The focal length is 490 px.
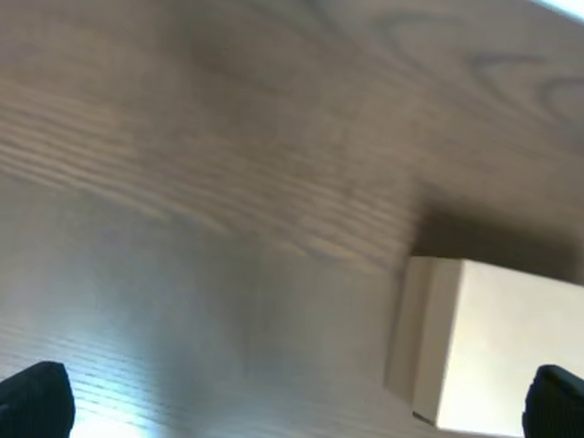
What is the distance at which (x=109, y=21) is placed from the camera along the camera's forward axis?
0.441 metres

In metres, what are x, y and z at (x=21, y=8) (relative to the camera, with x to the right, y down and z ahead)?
(-0.234, -0.183, 0.423)

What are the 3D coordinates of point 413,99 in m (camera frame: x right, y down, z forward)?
(0.127, -0.125, 0.512)

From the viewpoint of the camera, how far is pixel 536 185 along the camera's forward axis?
54.4cm

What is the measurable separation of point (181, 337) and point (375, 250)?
0.665ft

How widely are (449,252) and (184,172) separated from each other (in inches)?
11.04

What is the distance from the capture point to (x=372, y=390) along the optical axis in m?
0.483

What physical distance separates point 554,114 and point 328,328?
0.356 m

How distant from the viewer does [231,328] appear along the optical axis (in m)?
0.451

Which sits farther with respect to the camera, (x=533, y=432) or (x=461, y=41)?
(x=461, y=41)

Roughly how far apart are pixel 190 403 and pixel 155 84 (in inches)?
11.40

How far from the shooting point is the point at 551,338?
1.369 feet

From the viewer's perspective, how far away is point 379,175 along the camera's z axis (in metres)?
0.498

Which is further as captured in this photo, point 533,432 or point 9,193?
point 9,193

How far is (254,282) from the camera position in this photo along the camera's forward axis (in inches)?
18.07

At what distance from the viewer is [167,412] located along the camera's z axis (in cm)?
43.3

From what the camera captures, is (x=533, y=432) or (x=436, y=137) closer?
(x=533, y=432)

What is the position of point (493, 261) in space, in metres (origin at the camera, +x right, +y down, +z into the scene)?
(0.216, 0.045, 0.525)

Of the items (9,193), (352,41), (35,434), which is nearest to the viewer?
(35,434)

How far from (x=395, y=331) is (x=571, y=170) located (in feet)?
0.922

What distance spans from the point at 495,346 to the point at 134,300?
1.011ft

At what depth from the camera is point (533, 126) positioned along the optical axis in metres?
0.548

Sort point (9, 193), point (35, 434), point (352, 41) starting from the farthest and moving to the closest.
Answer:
point (352, 41) > point (9, 193) > point (35, 434)
